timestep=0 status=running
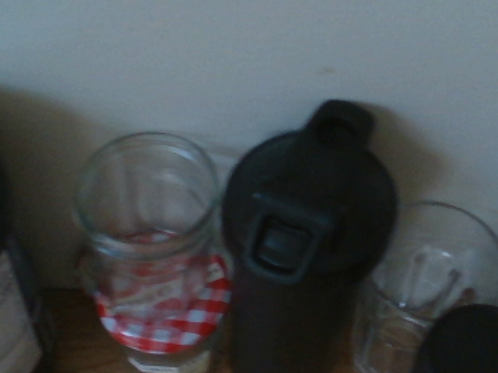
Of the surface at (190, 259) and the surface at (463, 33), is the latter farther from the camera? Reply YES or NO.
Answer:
NO
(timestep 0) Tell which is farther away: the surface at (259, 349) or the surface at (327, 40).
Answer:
The surface at (259, 349)
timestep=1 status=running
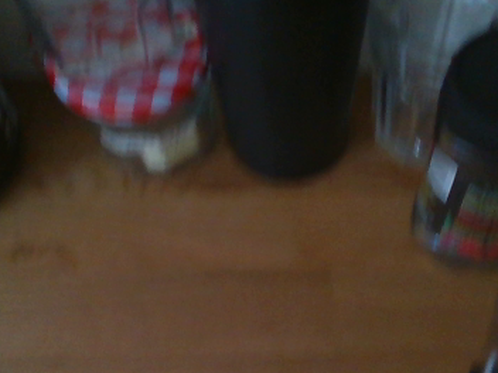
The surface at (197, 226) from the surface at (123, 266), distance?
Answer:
46 mm
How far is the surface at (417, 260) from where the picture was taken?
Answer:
467 mm
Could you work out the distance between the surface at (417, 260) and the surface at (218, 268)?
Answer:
109 mm
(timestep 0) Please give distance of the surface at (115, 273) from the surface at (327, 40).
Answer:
172 mm
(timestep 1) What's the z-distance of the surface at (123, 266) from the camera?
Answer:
470 mm
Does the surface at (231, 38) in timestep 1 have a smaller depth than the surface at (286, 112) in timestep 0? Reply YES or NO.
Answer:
YES
